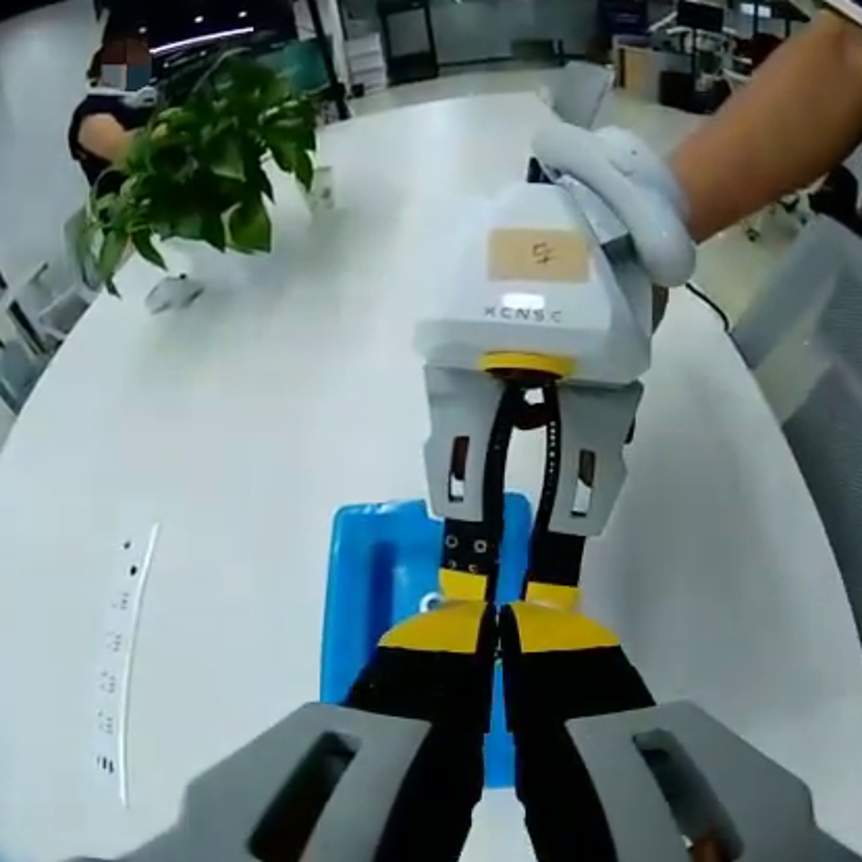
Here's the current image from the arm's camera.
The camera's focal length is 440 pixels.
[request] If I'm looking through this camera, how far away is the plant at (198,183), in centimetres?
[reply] 39.2 centimetres
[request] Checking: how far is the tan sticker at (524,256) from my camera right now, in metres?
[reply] 0.105 metres
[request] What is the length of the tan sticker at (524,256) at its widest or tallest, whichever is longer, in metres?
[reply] 0.025 metres
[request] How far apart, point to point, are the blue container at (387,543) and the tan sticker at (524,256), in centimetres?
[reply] 24.1 centimetres
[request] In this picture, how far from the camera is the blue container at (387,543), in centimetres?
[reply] 28.9 centimetres
